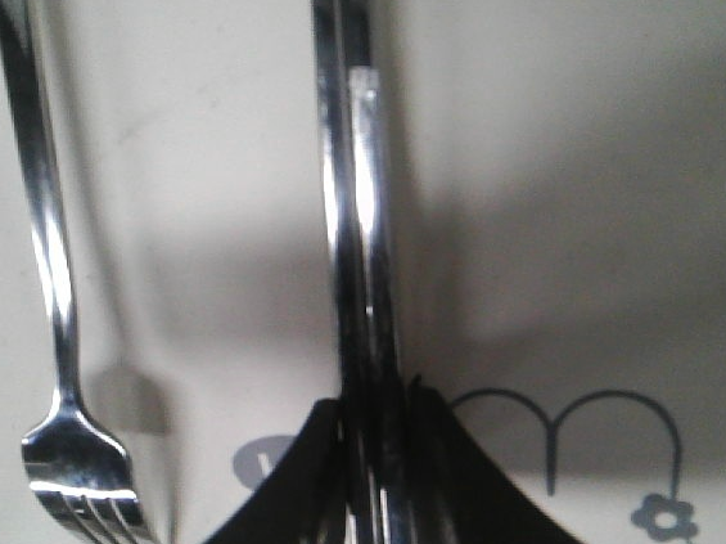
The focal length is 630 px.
Relative to the gripper, is the fork handle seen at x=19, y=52 on the left?
(a) No (b) Yes
(b)
Is the white plate seen at x=585, y=126 positioned to the left or right of the gripper in this frame?
(a) right (b) left
(a)
Gripper vs the white plate seen at x=585, y=126 in the camera picture: move up or move down to point straight at it?
(a) down (b) up
(b)
